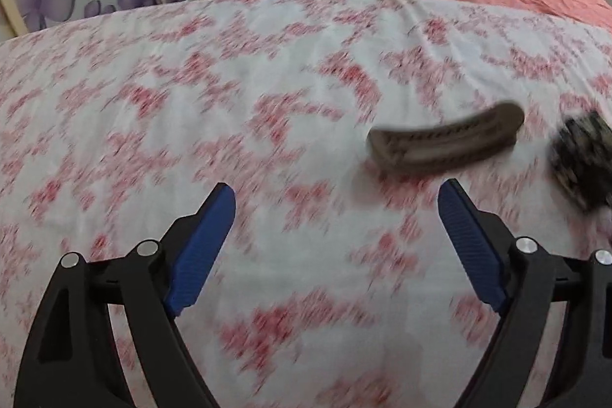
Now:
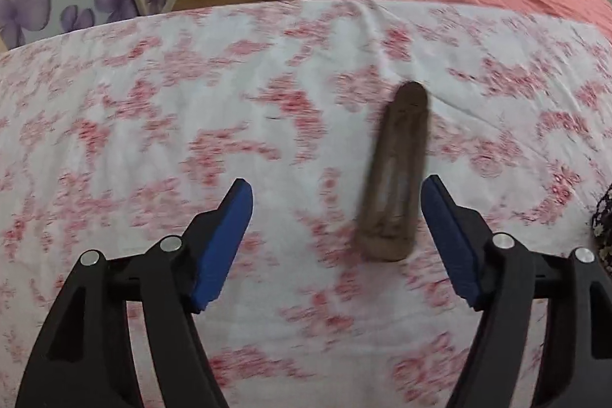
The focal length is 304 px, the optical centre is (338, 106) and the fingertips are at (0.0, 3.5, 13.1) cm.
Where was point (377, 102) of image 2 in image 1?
[424, 76]
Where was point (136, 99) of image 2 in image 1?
[192, 68]
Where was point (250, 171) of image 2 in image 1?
[315, 129]
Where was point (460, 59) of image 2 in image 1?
[490, 47]
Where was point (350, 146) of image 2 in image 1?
[403, 111]
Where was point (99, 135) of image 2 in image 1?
[153, 99]
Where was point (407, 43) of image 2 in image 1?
[445, 32]
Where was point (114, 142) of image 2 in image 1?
[171, 105]
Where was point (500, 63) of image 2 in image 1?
[524, 52]
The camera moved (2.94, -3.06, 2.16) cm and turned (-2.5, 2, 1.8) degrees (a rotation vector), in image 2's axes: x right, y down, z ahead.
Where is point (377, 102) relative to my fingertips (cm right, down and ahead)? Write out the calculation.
In image 1: (424, 76)
Lens distortion: small
Corrected for the turn = (424, 76) rotated by (2.5, -2, -1.8) degrees = (412, 60)
Parallax in y = 60 - 102 = -42 px
Pixels from centre = 60 - 106 = -46 px
Depth = (focal length · move down - pixels from centre · move ahead) / parallax = (304 · (-3.06) - (-46) · 2.16) / (-42) = (-930.24 - (-99.36)) / (-42) = -830.88 / (-42) = 19.8 cm
Right of the camera = (x - centre x) · depth / focal length = (377 - 338) · 19.8 / 304 = 2.5 cm
Down from the camera = (y - centre y) · depth / focal length = (102 - 106) · 19.8 / 304 = -0.3 cm
Offset = (right, down, depth) - fingertips = (2.5, -0.3, 19.8) - (0.0, 3.5, 13.1) = (2.5, -3.8, 6.7) cm
Is that point where the fingertips would close? no
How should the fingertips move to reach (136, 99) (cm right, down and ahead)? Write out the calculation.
In image 1: (192, 68)
Lens distortion: too large to triangulate
Depth by eye ≈ 19.6 cm
Right of the camera ≈ -15.5 cm
Down from the camera ≈ -0.5 cm
Offset = (right, down, depth) - fingertips = (-15.5, -0.5, 19.6) - (0.0, 3.5, 13.1) = (-15.5, -4.0, 6.5) cm
Is that point where the fingertips would close? no
